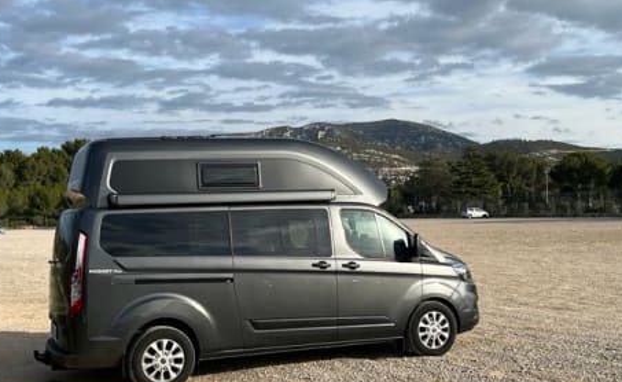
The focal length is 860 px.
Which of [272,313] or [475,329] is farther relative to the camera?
[475,329]

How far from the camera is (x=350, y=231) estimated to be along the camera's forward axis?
917cm

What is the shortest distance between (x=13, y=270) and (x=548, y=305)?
18.6 meters

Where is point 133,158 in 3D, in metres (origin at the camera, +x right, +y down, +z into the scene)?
(-1.75, -0.32, 8.49)

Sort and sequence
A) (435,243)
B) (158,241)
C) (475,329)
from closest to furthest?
(158,241) < (475,329) < (435,243)

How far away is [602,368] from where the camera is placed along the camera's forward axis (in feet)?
27.6

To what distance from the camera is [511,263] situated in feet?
78.8

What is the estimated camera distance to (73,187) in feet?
29.1

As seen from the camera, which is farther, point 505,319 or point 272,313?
point 505,319

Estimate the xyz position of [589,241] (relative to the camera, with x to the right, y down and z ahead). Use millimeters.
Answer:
(11277, 2027, 34776)

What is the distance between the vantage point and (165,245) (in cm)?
833

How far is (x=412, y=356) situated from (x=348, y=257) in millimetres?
1342

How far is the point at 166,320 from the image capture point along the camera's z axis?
8.25 meters

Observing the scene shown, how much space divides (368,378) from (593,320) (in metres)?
4.87

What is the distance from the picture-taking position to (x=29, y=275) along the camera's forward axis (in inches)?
959

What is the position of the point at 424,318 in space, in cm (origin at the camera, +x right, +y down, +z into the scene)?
(124, 138, 939)

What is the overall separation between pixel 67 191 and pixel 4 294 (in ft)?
35.0

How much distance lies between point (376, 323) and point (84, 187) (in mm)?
3327

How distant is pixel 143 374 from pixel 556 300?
8.67m

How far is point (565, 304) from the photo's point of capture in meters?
14.0

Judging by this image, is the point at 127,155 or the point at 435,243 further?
the point at 435,243

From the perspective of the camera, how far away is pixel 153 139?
28.8ft

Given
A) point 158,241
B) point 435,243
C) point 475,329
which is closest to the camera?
point 158,241
